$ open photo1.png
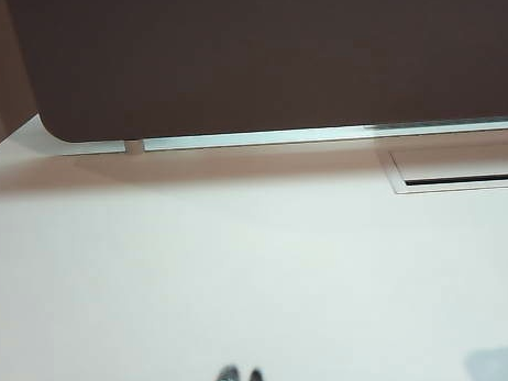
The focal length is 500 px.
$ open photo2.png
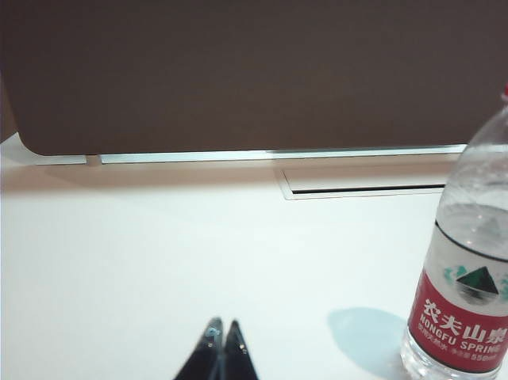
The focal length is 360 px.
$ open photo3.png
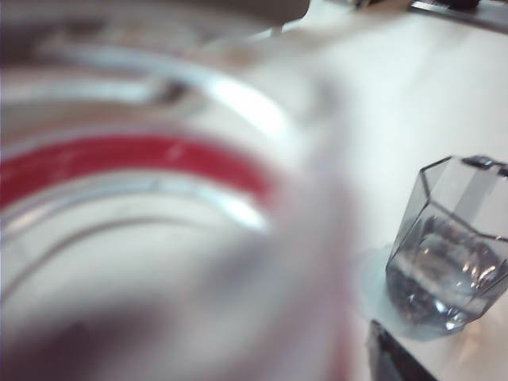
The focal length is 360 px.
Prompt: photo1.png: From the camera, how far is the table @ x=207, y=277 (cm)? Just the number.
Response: 41

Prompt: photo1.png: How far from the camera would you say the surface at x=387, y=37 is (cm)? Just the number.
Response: 56

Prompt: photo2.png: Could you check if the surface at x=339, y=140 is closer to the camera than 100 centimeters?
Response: yes

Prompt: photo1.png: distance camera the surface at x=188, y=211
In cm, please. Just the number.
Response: 51

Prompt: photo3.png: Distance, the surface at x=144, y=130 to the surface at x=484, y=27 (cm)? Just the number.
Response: 95

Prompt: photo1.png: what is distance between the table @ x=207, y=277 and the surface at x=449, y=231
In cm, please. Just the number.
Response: 21

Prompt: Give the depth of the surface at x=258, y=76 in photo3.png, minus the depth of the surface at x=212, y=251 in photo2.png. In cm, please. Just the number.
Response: 17

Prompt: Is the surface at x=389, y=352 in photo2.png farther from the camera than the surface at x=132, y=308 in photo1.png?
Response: no

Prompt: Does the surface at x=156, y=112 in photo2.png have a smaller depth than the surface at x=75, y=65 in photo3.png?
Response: no

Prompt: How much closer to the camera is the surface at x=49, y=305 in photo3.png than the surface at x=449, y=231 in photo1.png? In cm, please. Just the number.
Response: 17

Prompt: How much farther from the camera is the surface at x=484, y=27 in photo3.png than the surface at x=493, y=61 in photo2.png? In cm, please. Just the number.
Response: 33

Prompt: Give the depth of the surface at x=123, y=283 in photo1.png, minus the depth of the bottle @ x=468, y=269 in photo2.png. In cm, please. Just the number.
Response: 20

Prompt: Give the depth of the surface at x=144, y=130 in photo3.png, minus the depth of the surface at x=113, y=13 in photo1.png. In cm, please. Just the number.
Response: -13

